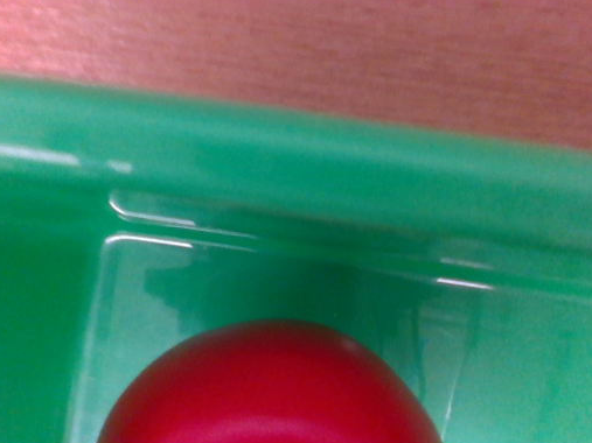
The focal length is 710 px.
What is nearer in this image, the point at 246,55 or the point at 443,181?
the point at 443,181

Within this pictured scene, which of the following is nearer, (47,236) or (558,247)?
(558,247)

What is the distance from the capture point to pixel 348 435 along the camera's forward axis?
12.5cm

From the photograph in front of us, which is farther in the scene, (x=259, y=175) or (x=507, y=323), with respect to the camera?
(x=507, y=323)

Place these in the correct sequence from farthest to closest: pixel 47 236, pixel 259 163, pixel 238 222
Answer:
pixel 238 222
pixel 47 236
pixel 259 163

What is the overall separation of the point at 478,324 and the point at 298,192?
0.473 ft

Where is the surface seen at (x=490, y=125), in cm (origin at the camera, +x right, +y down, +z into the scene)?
(5.8, -2.9, 21.7)

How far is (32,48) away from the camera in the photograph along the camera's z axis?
0.707ft

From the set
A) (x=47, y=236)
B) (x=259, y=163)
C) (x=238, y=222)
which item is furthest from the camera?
(x=238, y=222)

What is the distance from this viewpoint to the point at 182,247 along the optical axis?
0.217 m

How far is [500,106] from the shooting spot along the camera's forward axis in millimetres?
217

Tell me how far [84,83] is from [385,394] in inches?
5.38

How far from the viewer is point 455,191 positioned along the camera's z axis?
9.1cm

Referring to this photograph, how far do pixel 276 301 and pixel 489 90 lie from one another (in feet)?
0.296

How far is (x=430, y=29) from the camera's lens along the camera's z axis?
0.702 feet

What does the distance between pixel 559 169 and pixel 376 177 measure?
0.075 ft

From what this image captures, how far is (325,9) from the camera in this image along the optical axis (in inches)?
8.40

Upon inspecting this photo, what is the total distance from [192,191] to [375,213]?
0.94 inches

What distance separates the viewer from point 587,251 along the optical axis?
94mm

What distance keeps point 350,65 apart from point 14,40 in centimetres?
10.2

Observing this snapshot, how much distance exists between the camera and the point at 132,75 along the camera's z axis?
216 millimetres

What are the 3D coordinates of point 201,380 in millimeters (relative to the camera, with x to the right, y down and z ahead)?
(-18, 30, 132)

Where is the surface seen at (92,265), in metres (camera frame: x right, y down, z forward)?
(-0.062, 0.013, 0.216)
